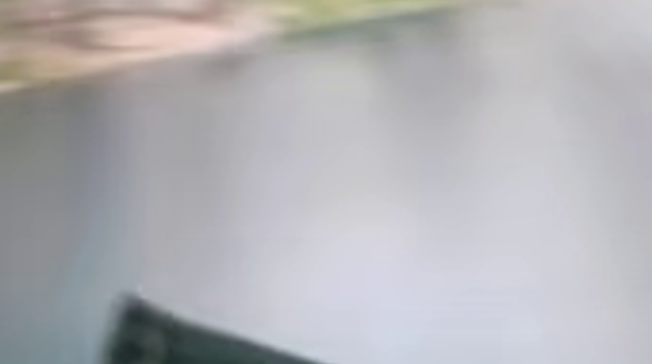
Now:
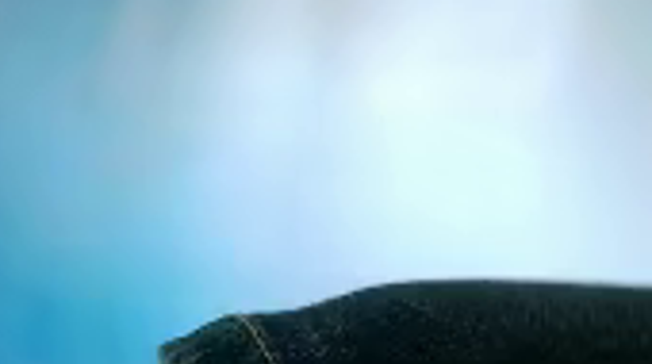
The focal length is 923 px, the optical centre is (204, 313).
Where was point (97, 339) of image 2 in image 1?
out of view
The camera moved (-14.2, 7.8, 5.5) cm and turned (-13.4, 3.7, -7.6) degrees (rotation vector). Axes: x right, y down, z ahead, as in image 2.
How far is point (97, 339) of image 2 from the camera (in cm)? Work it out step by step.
In image 1: out of view, so can't triangulate
Estimated depth: about 51.9 cm
